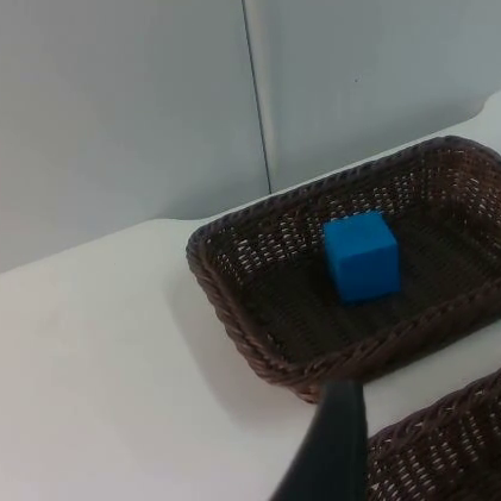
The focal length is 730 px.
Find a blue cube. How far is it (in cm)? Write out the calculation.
Location: (362, 257)
Opposite edges: (353, 214), (373, 299)
Apparent span = sqrt((373 - 353)^2 + (299 - 214)^2) = 87 px
Physical span ≈ 7.1 cm
Depth = focal length * physical span / apparent span = 730 * 7.1 / 87 = 59.6 cm
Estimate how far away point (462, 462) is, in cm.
48.1
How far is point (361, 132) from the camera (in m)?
0.800
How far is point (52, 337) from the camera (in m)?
0.622
